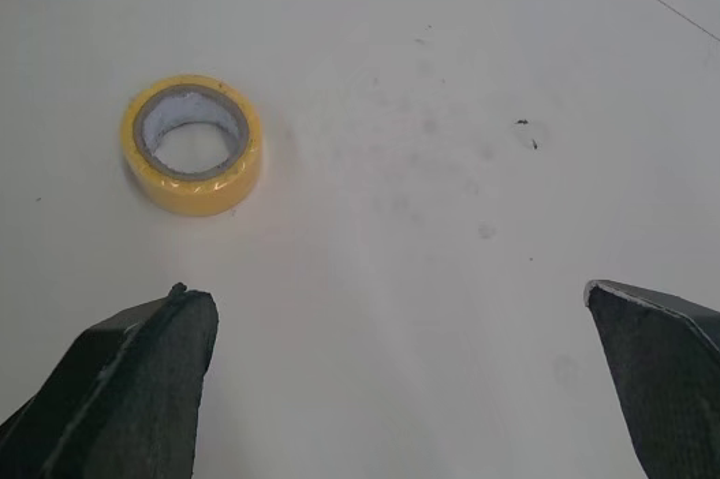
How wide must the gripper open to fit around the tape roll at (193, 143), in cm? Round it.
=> about 4 centimetres
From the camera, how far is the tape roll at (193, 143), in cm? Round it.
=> about 19 centimetres
